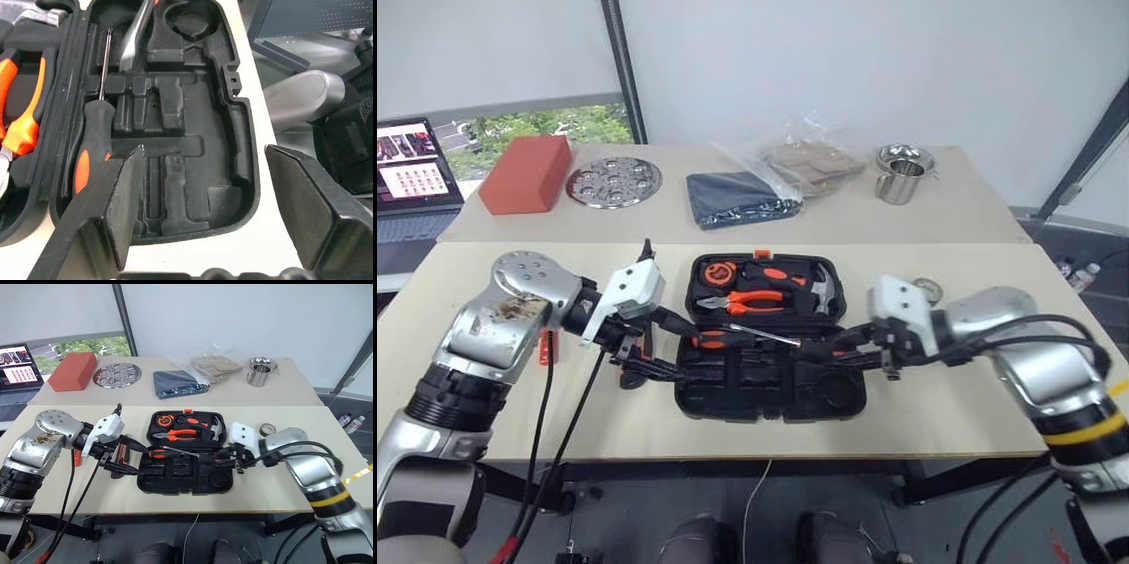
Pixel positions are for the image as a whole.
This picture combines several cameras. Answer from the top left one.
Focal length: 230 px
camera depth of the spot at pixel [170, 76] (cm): 20.2
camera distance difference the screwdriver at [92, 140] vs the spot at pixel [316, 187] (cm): 10.2
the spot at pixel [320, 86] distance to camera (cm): 37.3
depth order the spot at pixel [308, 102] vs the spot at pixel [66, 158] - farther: spot at pixel [308, 102]
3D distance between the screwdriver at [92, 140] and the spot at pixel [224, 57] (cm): 14.0
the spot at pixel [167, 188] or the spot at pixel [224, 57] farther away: spot at pixel [224, 57]
